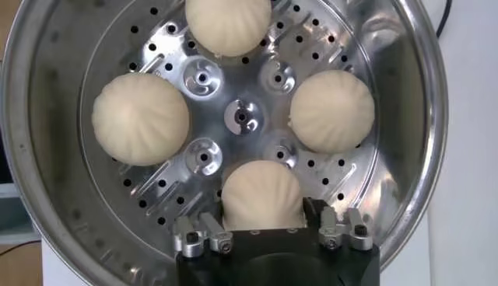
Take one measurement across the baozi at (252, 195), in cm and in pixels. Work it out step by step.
True span ≈ 7.2 cm
Endpoints: (221, 197), (301, 192)
Span in pixels = √((301 - 221)² + (197 - 192)²) = 80 px
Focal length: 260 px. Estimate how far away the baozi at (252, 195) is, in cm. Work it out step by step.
Distance = focal length · true span / span in pixels = 260 · 7.2 / 80 = 23.4 cm
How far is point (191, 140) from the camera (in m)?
0.230
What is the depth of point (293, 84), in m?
0.238
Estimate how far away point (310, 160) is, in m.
0.244
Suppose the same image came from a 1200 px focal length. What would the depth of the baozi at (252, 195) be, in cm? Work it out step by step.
Distance = focal length · true span / span in pixels = 1200 · 7.2 / 80 = 108.0 cm
